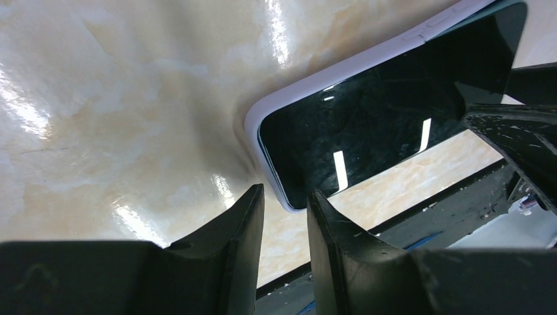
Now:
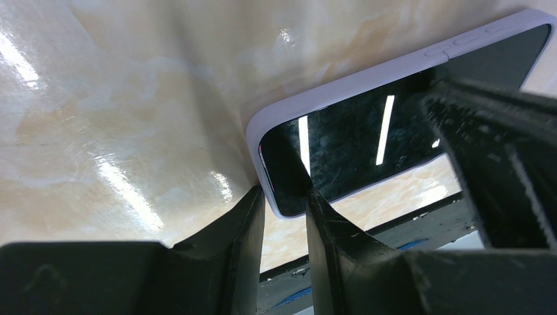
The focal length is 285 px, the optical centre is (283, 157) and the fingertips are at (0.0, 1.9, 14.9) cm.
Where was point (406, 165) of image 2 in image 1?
[409, 153]
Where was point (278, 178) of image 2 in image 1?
[282, 166]
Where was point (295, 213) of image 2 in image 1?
[302, 206]
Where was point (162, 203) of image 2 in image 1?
[173, 203]
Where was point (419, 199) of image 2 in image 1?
[424, 188]
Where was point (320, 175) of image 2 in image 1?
[324, 164]
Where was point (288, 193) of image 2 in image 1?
[294, 183]
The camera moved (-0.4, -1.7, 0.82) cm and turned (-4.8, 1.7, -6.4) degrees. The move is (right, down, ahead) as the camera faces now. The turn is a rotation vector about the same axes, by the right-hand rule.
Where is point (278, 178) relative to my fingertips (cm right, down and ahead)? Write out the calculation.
Same point in image 1: (282, 166)
Lens distortion: small
Corrected for the turn = (282, 166) rotated by (4.8, -1.7, 6.4) degrees = (274, 142)
Disparity in y = 142 - 178 = -36 px
Pixels from centre = 142 - 157 = -15 px
Depth = (focal length · move down - pixels from centre · move ahead) / disparity = (285 · (-1.7) - (-15) · 0.82) / (-36) = (-484.5 - (-12.3)) / (-36) = -472.2 / (-36) = 13.1 cm
Right of the camera = (x - centre x) · depth / focal length = (278 - 283) · 13.1 / 285 = -0.2 cm
Down from the camera = (y - centre y) · depth / focal length = (178 - 157) · 13.1 / 285 = 1.0 cm
Offset = (right, down, depth) - fingertips = (-0.2, 1.0, 13.1) - (0.0, 1.9, 14.9) = (-0.2, -0.9, -1.8) cm
Between the fingers? no
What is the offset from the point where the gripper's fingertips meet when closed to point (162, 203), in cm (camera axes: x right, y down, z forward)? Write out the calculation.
Same point in image 1: (173, 203)
Lens distortion: small
Corrected for the turn = (173, 203) rotated by (4.8, -1.7, 6.4) degrees = (161, 166)
Disparity in y = 166 - 203 = -37 px
Pixels from centre = 166 - 157 = 9 px
Depth = (focal length · move down - pixels from centre · move ahead) / disparity = (285 · (-1.7) - 9 · 0.82) / (-37) = (-484.5 - 7.38) / (-37) = -491.88 / (-37) = 13.3 cm
Right of the camera = (x - centre x) · depth / focal length = (162 - 283) · 13.3 / 285 = -5.6 cm
Down from the camera = (y - centre y) · depth / focal length = (203 - 157) · 13.3 / 285 = 2.1 cm
Offset = (right, down, depth) - fingertips = (-5.6, 2.1, 13.3) - (0.0, 1.9, 14.9) = (-5.6, 0.2, -1.6) cm
Between the fingers? no
